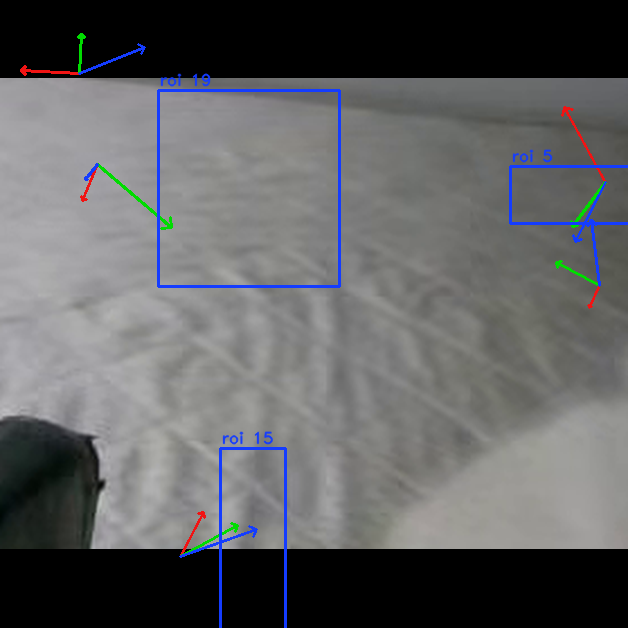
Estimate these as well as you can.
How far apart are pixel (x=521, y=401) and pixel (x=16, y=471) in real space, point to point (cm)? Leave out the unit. 72.0
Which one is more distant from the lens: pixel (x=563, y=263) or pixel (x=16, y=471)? pixel (x=563, y=263)
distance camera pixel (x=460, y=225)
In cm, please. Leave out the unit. 104.4
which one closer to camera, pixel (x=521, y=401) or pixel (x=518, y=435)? pixel (x=518, y=435)
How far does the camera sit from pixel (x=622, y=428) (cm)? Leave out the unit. 49.2
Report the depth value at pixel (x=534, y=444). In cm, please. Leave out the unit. 50.2
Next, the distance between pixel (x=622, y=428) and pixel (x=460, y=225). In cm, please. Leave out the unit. 57.5
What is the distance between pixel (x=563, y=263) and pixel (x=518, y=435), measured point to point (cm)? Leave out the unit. 50.1
